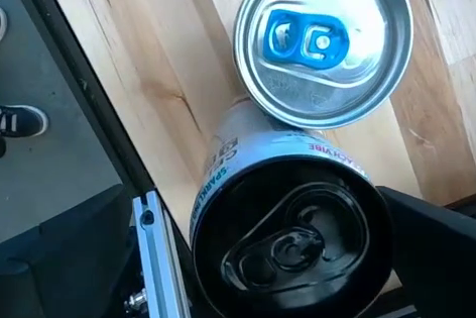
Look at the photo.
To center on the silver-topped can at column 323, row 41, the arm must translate right.
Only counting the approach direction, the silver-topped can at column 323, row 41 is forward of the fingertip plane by 0.005 m.
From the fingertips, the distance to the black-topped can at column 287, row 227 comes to 0.023 m.
